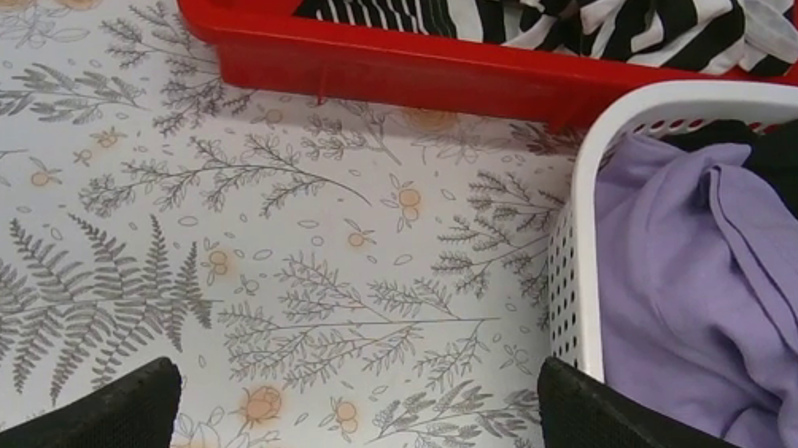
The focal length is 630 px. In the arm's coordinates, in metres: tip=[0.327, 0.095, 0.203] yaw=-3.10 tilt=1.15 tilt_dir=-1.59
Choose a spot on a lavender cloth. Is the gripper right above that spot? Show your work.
Lavender cloth: at (736, 313)
Where the gripper would land: (307, 424)
Gap right in the image ≈ 0.170 m
Gap up in the image ≈ 0.040 m
Image right, in the arm's axes = (cos(yaw), sin(yaw)) = (cos(-3.10), sin(-3.10)) = (-0.999, -0.042)
Image up, in the arm's axes = (-sin(yaw), cos(yaw)) = (0.042, -0.999)
Move = gap right × image right + gap up × image up = 0.170 × (-0.999, -0.042) + 0.040 × (0.042, -0.999) = (-0.168, -0.047) m
Target = tip + move = (0.327, 0.095) + (-0.168, -0.047) = (0.159, 0.048) m
Distance to move = √((-0.168)² + (-0.047)²) = 0.174 m
Lined up (within 0.02 m)? 0.174 ≥ 0.02, so no
